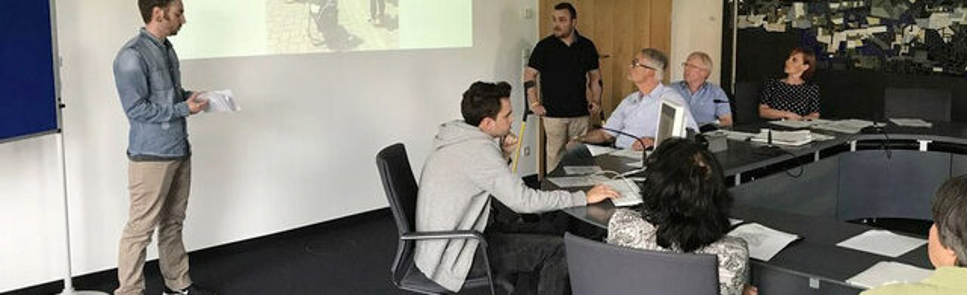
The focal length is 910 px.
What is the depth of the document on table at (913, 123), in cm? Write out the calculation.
Endpoints: (889, 121), (933, 124)
Real size ≈ 26.0 cm
Size in the image = sqrt((933 - 889)^2 + (124 - 121)^2) = 44 px
Distance = focal length * real size / size in the image = 910 * 26.0 / 44 = 537.7 cm
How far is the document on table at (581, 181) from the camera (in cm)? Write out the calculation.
Endpoints: (547, 180), (609, 179)
Real size ≈ 25.0 cm
Size in the image = sqrt((609 - 547)^2 + (180 - 179)^2) = 62 px
Distance = focal length * real size / size in the image = 910 * 25.0 / 62 = 366.9 cm
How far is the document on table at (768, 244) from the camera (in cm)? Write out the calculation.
Endpoints: (728, 233), (799, 238)
Real size ≈ 21.5 cm
Size in the image = sqrt((799 - 728)^2 + (238 - 233)^2) = 71 px
Distance = focal length * real size / size in the image = 910 * 21.5 / 71 = 275.6 cm
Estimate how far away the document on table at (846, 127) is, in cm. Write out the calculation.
Endpoints: (811, 125), (873, 125)
Real size ≈ 34.9 cm
Size in the image = 873 - 811 = 62 px
Distance = focal length * real size / size in the image = 910 * 34.9 / 62 = 512.2 cm
